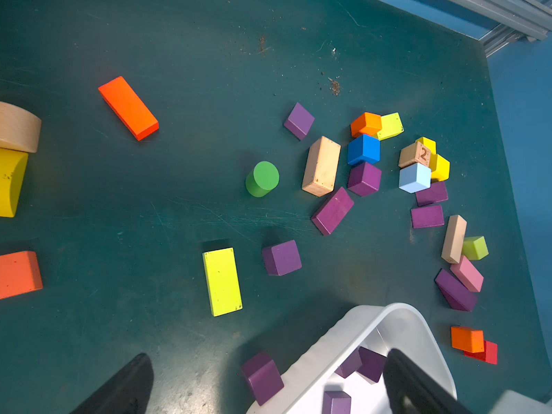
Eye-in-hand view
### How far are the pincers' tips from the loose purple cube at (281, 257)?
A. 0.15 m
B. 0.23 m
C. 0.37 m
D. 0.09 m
A

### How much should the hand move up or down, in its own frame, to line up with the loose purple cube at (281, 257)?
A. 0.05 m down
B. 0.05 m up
A

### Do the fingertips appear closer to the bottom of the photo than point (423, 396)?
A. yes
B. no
B

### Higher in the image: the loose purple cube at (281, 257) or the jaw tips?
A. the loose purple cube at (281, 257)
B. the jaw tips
A

